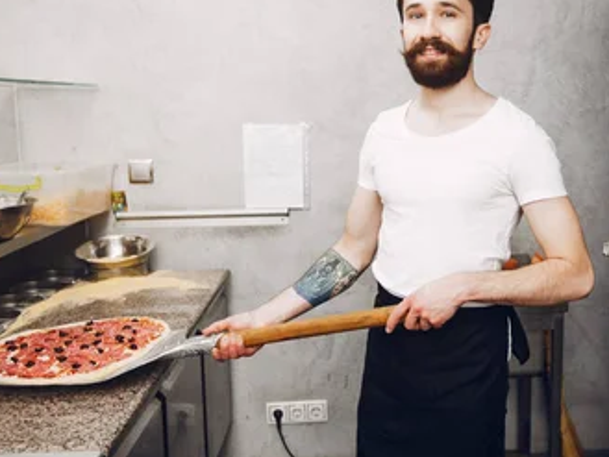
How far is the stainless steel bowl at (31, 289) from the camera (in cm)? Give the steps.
Opposite edges: (14, 286), (55, 293)
Actual size ≈ 13.8 cm
Size in the image = √((55 − 14)² + (293 − 286)²) = 42 px
Focal length ≈ 720 px
Depth = focal length × actual size ÷ size in the image = 720 × 13.8 ÷ 42 = 236.6 cm
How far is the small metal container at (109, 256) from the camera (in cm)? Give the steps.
Opposite edges: (74, 255), (153, 246)
Actual size ≈ 27.9 cm
Size in the image = √((153 − 74)² + (255 − 246)²) = 80 px
Depth = focal length × actual size ÷ size in the image = 720 × 27.9 ÷ 80 = 251.1 cm
